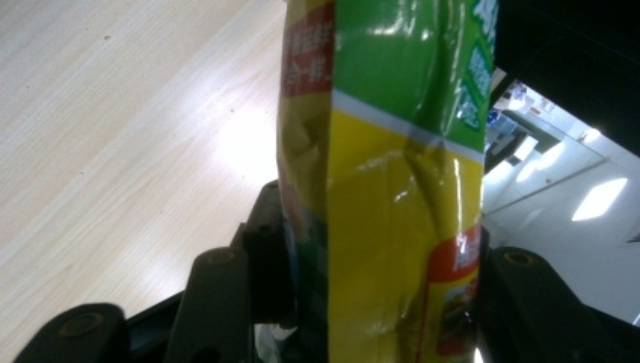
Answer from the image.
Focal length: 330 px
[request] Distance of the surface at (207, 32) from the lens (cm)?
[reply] About 21.0 centimeters
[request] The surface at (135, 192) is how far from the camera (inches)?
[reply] About 8.8 inches
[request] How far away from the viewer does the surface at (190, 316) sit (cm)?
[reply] About 5.6 centimeters
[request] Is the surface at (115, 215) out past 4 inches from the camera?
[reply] Yes
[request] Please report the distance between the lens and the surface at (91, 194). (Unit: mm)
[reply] About 201 millimeters
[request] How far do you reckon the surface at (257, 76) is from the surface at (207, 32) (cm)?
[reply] About 5.7 centimeters
